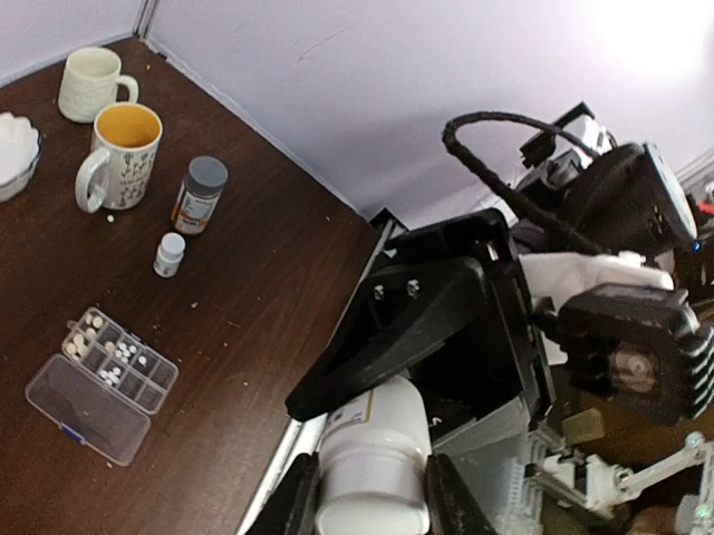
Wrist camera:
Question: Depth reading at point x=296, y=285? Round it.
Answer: 56 centimetres.

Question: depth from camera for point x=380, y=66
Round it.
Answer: 59 centimetres.

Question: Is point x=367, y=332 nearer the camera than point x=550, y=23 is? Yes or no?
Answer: Yes.

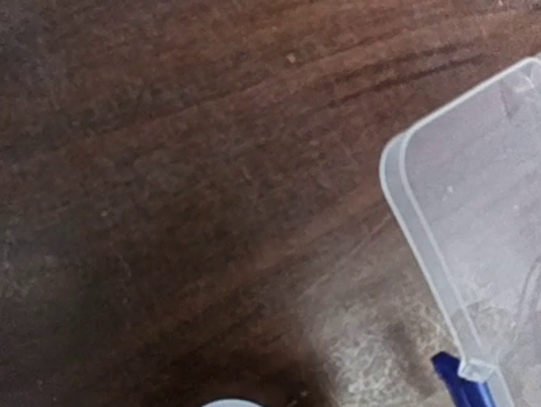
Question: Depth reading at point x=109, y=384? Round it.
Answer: 10 centimetres.

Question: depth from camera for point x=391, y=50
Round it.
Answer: 11 centimetres.

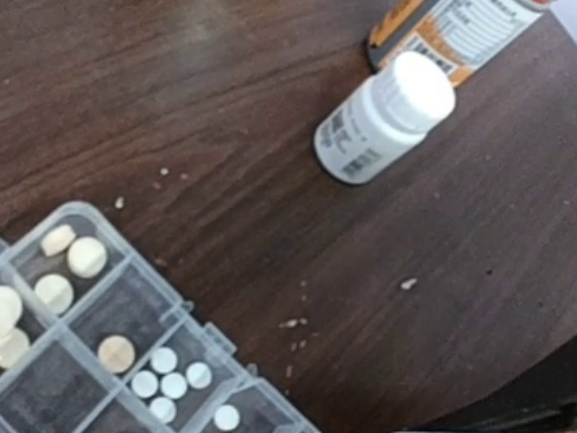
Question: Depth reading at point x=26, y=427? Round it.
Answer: 14 centimetres.

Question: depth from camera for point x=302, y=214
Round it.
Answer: 22 centimetres.

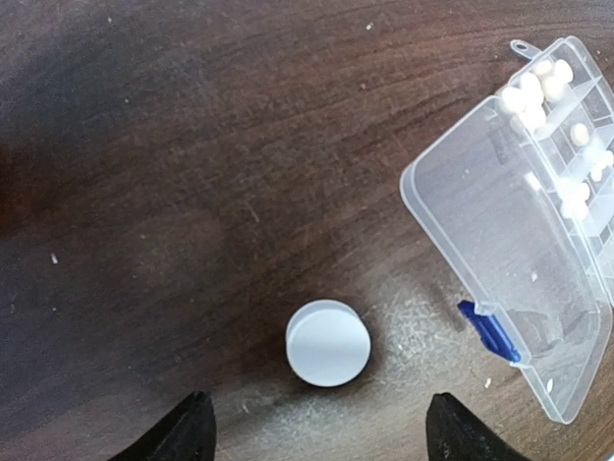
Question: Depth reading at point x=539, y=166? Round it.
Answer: 12 centimetres.

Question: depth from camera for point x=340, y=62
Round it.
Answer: 12 centimetres.

